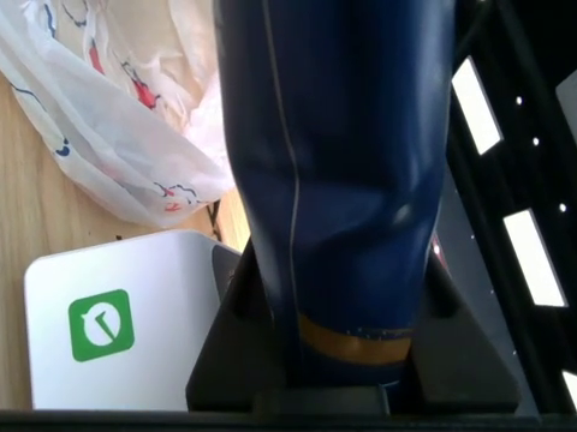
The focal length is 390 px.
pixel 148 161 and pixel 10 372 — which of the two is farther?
pixel 148 161

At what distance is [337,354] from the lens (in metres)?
0.063

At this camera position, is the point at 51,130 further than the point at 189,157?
No

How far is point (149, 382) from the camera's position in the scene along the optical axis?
4.61 inches

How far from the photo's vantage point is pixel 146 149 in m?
0.197

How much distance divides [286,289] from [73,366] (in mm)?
90

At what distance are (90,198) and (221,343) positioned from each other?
0.138 m

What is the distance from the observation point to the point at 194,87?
0.369 meters

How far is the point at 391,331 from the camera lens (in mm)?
62

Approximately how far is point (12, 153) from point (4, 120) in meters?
0.012

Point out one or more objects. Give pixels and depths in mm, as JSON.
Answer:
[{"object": "white scanner box", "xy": [116, 324], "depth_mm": 121}, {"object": "blue pouch", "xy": [332, 180], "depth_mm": 51}]

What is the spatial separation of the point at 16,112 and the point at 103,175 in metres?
0.039

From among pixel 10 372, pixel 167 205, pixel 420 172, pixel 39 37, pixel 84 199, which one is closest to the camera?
pixel 420 172

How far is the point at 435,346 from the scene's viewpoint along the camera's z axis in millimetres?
72

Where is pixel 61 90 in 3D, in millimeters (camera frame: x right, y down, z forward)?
(-88, -49, 152)

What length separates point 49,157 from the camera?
0.160m

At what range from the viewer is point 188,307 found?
126mm

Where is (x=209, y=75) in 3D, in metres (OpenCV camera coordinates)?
(-0.075, -0.134, 0.369)
